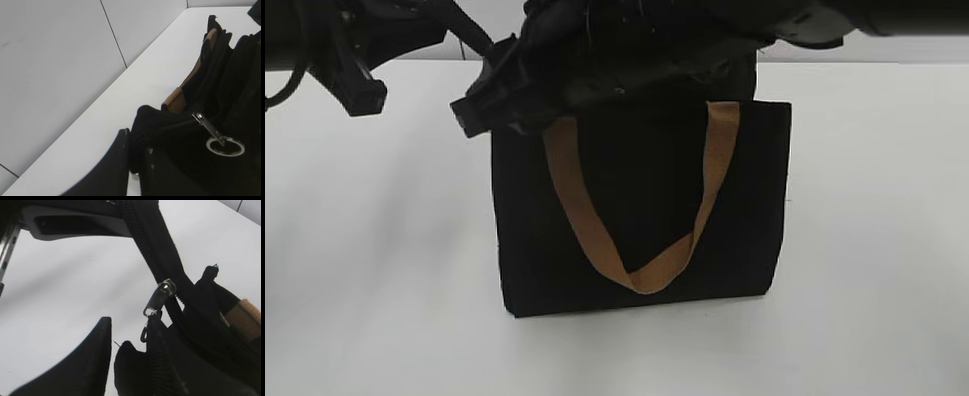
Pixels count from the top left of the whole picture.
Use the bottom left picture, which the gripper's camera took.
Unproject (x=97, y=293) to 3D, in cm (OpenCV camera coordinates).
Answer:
(-6.4, 0.6, 37.1)

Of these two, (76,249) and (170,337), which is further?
(76,249)

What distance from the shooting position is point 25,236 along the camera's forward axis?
0.458 metres

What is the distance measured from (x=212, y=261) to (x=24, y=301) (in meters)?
0.360

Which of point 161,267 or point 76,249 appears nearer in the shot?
point 161,267

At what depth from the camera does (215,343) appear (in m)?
0.129

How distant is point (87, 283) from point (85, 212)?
28.3 cm

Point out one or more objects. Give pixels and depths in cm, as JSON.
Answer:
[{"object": "slider", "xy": [161, 296], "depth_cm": 11.5}]

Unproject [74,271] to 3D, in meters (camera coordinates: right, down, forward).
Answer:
(-0.113, -0.038, 0.399)

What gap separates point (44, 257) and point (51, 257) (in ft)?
0.050

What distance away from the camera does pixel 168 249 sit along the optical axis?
0.103 metres

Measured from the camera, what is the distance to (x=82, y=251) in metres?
0.419

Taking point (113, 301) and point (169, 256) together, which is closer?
point (169, 256)

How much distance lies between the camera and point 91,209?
0.107 m

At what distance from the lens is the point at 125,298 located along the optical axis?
0.360 metres

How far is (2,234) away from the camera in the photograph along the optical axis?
105mm

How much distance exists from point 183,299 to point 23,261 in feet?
1.332

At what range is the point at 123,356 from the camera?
0.133 m
